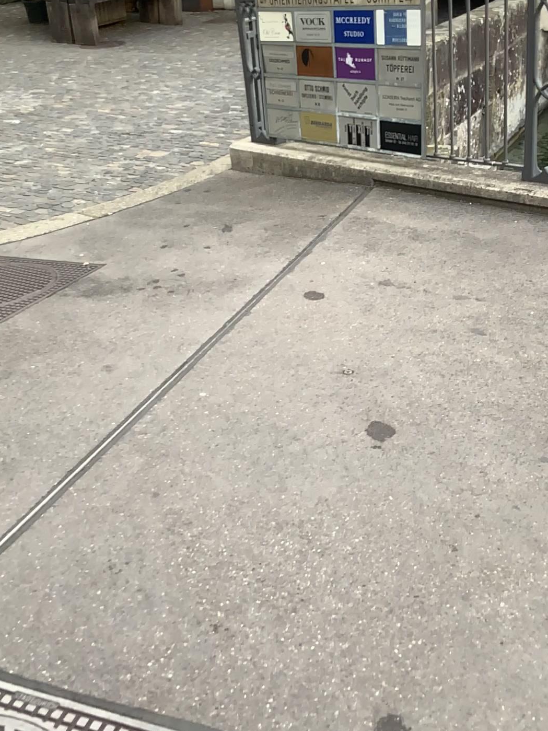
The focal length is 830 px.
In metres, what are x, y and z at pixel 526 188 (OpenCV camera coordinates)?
(1.33, -0.93, 4.34)

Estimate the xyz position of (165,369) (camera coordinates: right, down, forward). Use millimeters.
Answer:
(-392, 13, 3041)

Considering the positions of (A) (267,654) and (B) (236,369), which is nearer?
(A) (267,654)

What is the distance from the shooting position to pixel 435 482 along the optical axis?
2284mm

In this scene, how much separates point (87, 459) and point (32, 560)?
45 centimetres

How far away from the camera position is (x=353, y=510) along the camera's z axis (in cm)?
221

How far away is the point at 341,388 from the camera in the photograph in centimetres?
280

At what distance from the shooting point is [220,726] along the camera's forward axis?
5.42ft

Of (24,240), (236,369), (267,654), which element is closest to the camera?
(267,654)

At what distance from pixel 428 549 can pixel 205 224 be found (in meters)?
2.98

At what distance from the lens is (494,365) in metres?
2.84

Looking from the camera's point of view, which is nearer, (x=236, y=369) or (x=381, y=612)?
(x=381, y=612)

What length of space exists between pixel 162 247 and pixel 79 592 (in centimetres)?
261

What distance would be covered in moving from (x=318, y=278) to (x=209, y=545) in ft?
5.95

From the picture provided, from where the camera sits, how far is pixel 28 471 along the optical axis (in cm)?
250

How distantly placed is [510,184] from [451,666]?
3252 millimetres

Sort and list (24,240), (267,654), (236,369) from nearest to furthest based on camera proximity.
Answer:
1. (267,654)
2. (236,369)
3. (24,240)

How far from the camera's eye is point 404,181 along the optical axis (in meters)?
4.93

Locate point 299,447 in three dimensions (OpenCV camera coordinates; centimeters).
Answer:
(8, 25, 251)

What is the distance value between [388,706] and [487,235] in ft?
9.38

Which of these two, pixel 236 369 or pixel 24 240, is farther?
pixel 24 240

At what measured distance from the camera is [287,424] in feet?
8.65

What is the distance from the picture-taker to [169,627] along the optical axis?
1.90 metres
